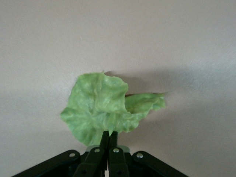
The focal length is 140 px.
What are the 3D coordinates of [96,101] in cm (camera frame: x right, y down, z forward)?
(-2.7, 1.3, 16.8)

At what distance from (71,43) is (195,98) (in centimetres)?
17.4

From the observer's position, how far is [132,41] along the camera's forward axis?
18.3 centimetres

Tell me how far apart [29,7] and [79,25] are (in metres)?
0.071

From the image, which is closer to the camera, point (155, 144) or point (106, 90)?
point (106, 90)

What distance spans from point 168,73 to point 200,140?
0.097 meters

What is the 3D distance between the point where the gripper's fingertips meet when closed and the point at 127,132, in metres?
0.032

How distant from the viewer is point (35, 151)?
0.193 m

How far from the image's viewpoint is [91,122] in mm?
176

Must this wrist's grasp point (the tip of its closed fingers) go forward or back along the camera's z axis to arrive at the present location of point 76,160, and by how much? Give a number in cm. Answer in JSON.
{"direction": "back", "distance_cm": 5.6}

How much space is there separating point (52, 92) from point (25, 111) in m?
0.045

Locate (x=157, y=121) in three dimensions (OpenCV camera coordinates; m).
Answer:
(0.050, 0.041, 0.186)

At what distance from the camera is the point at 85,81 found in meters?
0.173

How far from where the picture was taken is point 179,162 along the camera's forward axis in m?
0.187

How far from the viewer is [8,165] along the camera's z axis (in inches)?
7.70

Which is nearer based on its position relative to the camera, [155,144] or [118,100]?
[118,100]

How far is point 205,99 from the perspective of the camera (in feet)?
0.598

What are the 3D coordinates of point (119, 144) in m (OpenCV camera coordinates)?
(0.001, 0.072, 0.188)

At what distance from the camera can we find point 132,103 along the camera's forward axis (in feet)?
0.584

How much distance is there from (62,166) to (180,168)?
157 mm

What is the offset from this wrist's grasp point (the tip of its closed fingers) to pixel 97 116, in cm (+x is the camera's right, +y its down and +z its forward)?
(-1.6, -3.0, 0.7)

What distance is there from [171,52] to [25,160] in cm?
24.3

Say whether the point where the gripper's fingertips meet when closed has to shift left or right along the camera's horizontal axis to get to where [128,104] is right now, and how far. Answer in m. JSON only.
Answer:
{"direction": "right", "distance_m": 0.022}

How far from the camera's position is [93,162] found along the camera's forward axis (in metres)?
0.103

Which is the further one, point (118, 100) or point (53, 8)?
point (53, 8)
